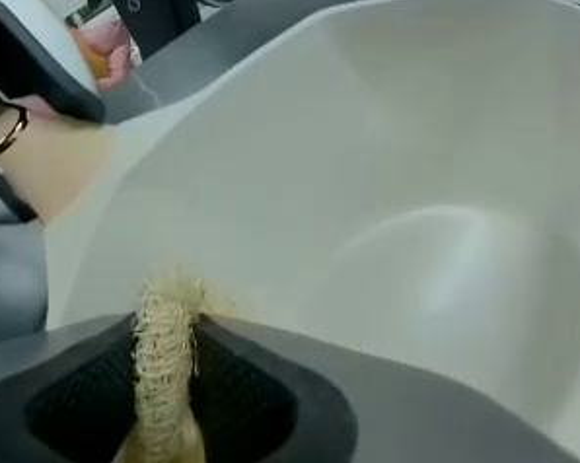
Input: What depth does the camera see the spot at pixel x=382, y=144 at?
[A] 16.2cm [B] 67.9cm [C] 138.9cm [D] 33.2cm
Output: A
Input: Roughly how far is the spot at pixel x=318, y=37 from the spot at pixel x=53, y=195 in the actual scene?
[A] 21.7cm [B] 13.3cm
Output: B
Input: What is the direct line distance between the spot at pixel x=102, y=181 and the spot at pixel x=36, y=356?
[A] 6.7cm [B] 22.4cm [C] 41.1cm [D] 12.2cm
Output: A
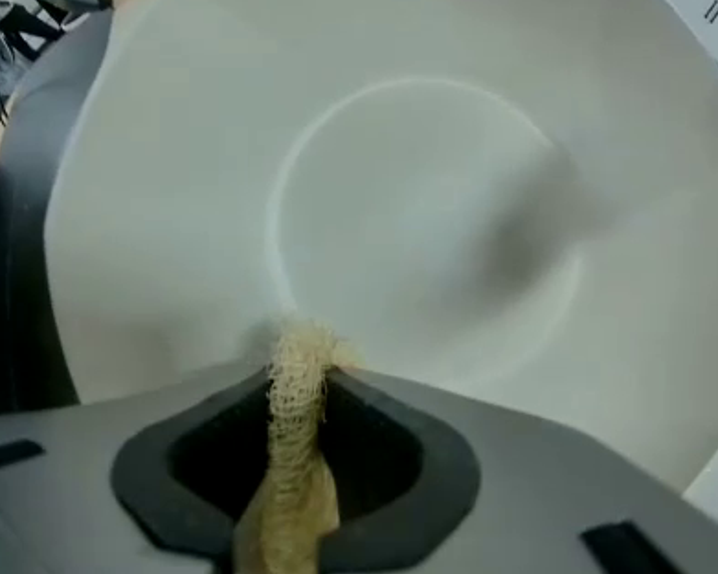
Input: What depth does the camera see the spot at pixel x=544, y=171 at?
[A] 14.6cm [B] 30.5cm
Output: A
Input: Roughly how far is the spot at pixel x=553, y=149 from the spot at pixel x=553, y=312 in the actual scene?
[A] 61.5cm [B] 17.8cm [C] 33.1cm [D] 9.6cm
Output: D
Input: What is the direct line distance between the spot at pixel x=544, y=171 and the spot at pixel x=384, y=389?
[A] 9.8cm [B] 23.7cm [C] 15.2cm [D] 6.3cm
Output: C
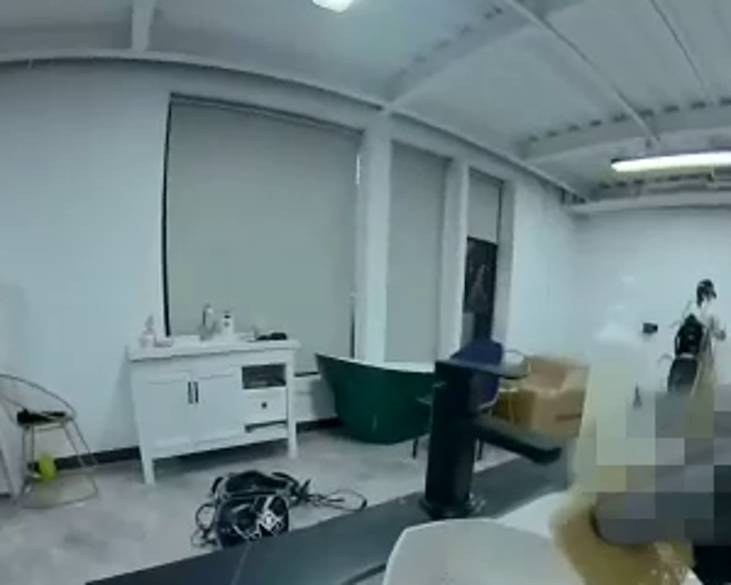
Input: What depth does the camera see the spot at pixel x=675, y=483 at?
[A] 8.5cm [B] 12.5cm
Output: B
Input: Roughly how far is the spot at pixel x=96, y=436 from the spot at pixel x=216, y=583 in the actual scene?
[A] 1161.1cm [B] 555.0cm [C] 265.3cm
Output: C
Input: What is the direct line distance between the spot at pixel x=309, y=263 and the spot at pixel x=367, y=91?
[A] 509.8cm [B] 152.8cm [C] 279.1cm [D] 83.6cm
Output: B
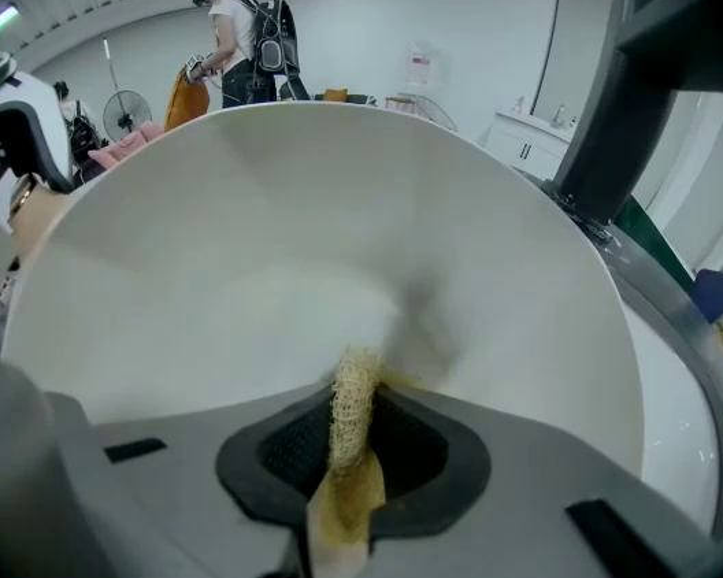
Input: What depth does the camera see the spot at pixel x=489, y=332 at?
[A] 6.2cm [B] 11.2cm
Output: B
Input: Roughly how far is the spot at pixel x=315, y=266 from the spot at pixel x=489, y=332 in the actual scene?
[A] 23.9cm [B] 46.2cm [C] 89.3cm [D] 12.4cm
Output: D
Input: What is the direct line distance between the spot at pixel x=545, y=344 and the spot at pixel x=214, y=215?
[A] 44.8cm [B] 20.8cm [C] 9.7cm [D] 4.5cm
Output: B
